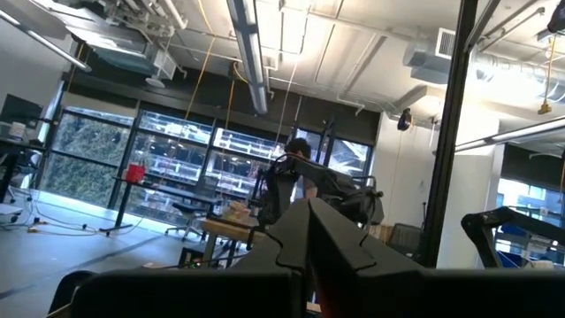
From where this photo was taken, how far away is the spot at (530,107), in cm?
338.2

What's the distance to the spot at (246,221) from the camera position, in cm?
218.6

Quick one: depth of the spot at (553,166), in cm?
455.9

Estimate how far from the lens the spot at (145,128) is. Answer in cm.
475.5

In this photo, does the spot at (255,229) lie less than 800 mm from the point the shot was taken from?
No

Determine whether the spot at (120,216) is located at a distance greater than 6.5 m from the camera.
No

